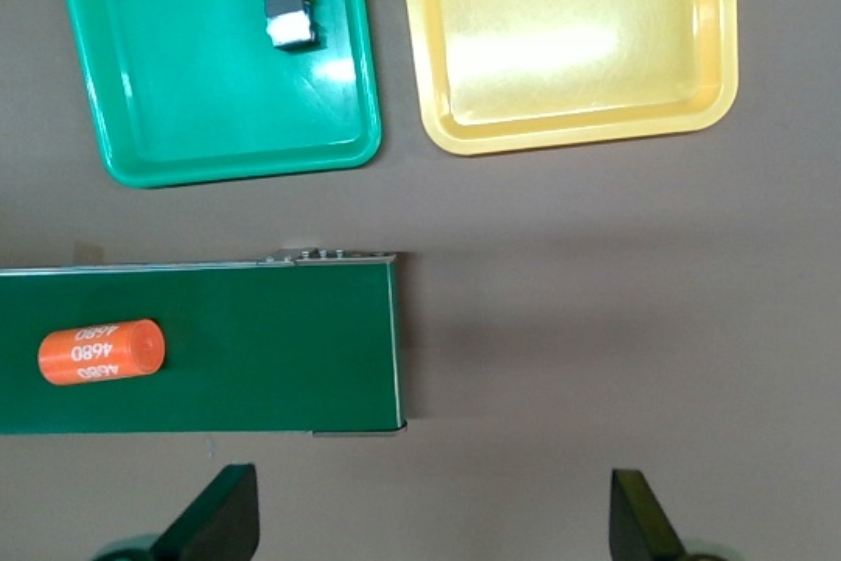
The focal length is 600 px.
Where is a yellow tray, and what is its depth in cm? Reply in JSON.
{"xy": [574, 10], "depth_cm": 51.2}
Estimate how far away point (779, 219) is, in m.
0.540
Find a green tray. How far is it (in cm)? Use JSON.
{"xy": [198, 100], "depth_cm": 54.0}
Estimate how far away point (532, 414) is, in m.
0.588
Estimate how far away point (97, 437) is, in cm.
61.3
